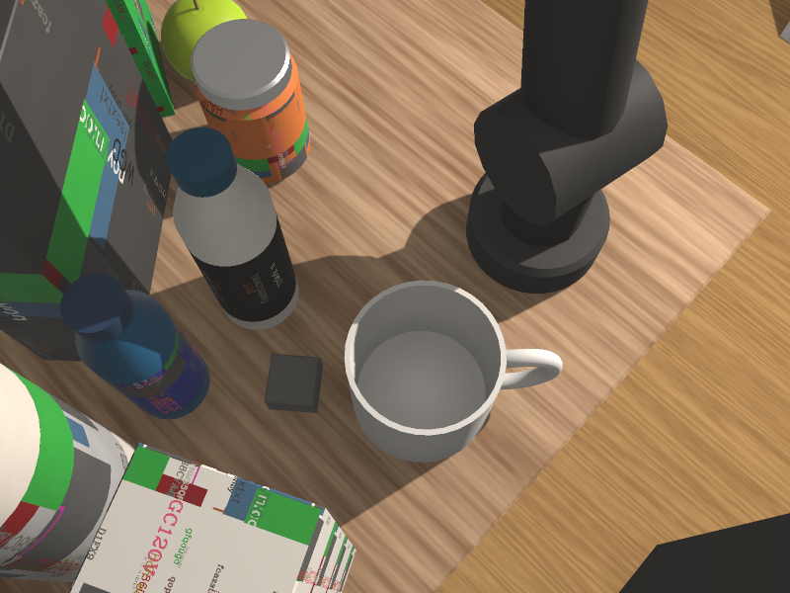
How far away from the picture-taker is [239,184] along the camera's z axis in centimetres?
36.8

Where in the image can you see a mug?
(432, 369)

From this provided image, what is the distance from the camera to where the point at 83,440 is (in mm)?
359

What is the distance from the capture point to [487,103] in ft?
1.834

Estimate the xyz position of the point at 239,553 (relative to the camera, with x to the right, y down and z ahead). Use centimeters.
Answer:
(-5.0, 8.3, 24.4)

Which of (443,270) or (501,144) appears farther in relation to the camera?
(443,270)

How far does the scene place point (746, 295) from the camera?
57.12 inches

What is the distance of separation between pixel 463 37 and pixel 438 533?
0.366 metres

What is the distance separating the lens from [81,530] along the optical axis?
365mm

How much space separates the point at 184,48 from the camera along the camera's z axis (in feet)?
1.702

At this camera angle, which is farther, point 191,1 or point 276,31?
point 191,1

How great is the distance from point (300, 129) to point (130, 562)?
0.326 meters

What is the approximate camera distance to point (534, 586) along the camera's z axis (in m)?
1.255

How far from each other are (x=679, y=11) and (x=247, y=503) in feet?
5.800

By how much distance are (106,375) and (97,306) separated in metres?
0.046

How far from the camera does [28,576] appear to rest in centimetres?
37.2

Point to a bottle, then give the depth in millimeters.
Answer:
[135,346], 374 millimeters

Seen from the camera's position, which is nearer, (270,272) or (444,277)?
(270,272)

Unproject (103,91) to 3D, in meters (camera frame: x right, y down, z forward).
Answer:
(-0.159, -0.112, 0.414)
